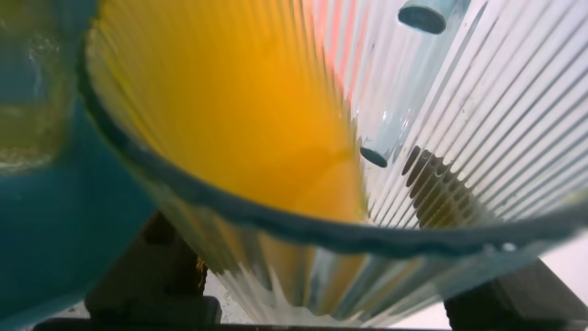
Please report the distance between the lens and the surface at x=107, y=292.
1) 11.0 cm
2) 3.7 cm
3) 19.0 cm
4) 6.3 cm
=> 4)
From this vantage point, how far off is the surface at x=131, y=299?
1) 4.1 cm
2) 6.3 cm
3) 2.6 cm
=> 2)
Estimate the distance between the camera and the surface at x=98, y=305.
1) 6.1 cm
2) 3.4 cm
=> 1)
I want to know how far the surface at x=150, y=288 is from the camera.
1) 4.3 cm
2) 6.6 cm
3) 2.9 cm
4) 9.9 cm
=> 2)
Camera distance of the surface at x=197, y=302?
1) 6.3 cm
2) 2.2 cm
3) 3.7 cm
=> 1)
